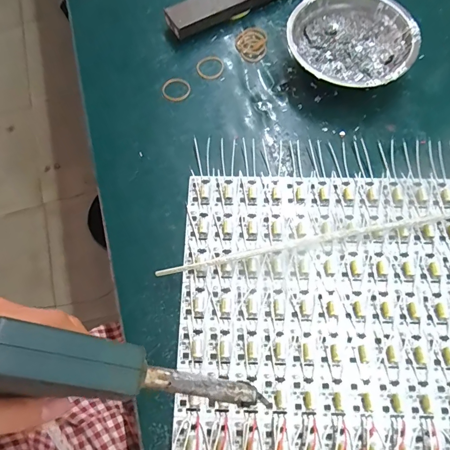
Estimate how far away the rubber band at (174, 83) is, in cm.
38.9
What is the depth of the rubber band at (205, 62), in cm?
39.8
